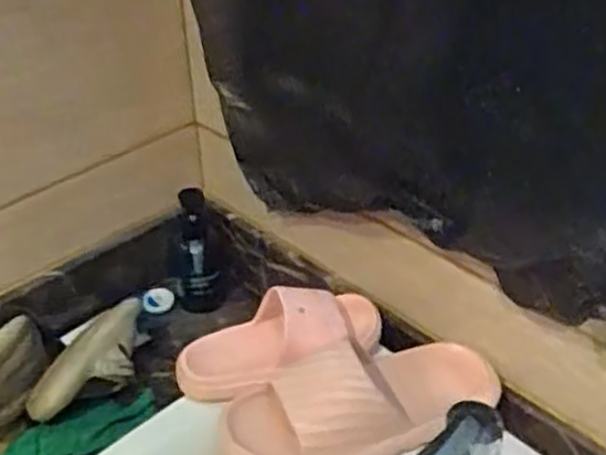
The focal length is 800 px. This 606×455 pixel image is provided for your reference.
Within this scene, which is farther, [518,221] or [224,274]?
[224,274]

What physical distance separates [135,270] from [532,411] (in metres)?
0.527

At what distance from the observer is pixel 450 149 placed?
677mm

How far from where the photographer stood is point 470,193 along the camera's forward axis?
2.235 feet

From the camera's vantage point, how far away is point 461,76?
0.621 meters

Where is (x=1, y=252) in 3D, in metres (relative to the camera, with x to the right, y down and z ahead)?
(-0.350, 0.029, 0.923)

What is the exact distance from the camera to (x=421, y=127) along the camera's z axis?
2.247 ft

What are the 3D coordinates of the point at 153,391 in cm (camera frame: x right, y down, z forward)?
(-17.5, 19.3, 93.6)

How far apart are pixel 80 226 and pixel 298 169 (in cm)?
32.3

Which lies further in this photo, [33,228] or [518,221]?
[33,228]

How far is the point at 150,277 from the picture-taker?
3.447 ft

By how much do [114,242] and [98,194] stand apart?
71 millimetres

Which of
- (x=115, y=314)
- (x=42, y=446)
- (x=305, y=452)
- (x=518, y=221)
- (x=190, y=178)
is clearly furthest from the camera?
(x=190, y=178)

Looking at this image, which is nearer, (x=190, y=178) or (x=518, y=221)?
(x=518, y=221)

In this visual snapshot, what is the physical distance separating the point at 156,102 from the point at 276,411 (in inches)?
16.98

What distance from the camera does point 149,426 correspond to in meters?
0.787

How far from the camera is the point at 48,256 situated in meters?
0.966

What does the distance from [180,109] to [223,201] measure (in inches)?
5.30

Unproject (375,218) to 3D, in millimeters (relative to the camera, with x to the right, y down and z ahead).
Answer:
(73, -9, 802)

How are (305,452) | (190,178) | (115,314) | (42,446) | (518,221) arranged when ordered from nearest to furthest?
1. (518,221)
2. (305,452)
3. (42,446)
4. (115,314)
5. (190,178)

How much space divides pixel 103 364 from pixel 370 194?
36.3cm

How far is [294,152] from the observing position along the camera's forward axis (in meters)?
0.816

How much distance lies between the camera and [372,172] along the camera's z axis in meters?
0.757
